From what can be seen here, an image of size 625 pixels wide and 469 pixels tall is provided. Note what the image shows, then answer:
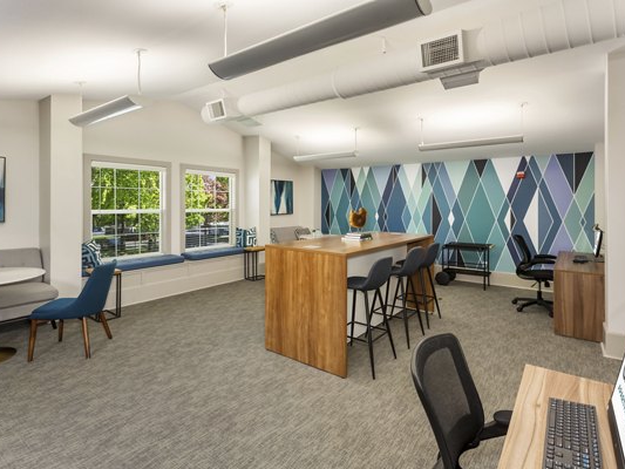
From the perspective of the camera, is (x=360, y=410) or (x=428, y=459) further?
(x=360, y=410)

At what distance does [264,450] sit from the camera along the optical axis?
2256 mm

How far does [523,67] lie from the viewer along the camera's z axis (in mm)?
3823

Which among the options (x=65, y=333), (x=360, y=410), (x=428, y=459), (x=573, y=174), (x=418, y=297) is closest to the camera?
(x=428, y=459)

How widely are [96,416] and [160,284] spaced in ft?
11.6

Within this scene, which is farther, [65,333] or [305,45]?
[65,333]

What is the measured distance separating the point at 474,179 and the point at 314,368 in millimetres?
5399

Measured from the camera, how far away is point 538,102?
4.57 meters

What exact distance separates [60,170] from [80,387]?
9.53ft

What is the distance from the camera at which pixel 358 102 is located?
515 cm

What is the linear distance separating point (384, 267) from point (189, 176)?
15.4 ft

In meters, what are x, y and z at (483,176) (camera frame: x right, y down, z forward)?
(3.25, -1.10, 7.09)

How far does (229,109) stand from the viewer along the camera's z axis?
416cm

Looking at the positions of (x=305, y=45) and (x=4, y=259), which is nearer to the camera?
(x=305, y=45)

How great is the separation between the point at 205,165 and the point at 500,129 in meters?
4.94

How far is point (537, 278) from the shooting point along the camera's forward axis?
5.19 meters

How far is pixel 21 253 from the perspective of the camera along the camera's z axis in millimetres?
4631

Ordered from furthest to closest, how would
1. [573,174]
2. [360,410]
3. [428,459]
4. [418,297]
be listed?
[573,174] → [418,297] → [360,410] → [428,459]

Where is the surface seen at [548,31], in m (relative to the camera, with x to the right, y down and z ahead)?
(1.54, -1.33, 2.44)

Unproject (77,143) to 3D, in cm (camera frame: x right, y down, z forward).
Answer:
(-299, -116, 484)

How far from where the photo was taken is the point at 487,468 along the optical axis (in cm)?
208

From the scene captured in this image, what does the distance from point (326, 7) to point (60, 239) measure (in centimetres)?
418

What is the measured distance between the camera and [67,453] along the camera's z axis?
2.23 metres
